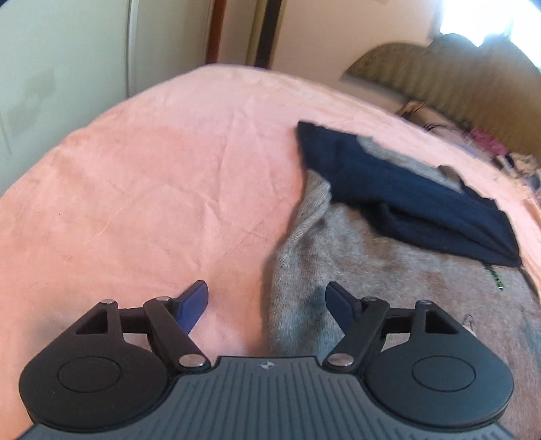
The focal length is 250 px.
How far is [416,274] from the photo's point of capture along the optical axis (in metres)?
0.18

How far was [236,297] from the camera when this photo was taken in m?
0.14

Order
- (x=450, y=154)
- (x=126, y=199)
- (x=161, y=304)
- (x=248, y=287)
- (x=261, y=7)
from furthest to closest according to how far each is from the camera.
(x=261, y=7)
(x=450, y=154)
(x=126, y=199)
(x=248, y=287)
(x=161, y=304)

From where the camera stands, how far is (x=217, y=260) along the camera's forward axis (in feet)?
0.51

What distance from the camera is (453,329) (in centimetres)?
6.1

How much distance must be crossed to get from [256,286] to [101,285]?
0.308 feet

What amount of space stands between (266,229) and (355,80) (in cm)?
124.7

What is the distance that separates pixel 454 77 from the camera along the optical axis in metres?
0.89

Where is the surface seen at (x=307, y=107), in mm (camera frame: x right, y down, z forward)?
(67, -202, 394)

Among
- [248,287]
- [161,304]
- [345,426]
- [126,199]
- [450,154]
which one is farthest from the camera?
[450,154]

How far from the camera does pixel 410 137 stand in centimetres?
43.7

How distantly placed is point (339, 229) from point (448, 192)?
0.21 m

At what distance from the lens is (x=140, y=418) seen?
3.4 centimetres

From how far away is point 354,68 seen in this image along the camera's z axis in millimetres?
1028

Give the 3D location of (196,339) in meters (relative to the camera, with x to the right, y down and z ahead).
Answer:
(-0.036, 0.057, 0.118)

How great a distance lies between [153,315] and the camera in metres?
0.08

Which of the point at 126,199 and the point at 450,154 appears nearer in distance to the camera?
the point at 126,199

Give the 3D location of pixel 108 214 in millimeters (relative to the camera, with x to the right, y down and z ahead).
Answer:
(-115, -10, 159)

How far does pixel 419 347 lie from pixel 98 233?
0.18 meters

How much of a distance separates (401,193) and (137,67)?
30.10 inches

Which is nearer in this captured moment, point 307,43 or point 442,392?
point 442,392

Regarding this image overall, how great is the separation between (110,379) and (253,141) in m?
0.26

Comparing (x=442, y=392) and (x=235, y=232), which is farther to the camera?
(x=235, y=232)
